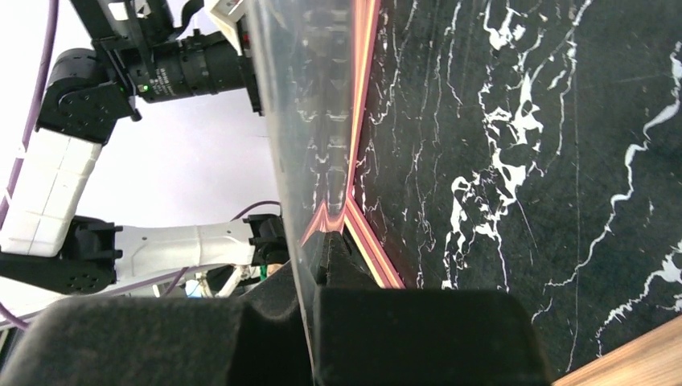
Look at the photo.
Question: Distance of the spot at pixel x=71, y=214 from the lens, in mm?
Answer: 396 millimetres.

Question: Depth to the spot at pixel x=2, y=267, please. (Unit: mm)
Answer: 390 millimetres.

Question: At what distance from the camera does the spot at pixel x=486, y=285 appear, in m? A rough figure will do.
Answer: 0.27 metres.

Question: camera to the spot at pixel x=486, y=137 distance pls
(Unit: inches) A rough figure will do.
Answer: 9 inches.

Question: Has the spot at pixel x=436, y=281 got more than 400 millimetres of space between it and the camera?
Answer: No.

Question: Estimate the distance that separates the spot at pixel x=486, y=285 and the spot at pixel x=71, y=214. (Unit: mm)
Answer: 444 millimetres.

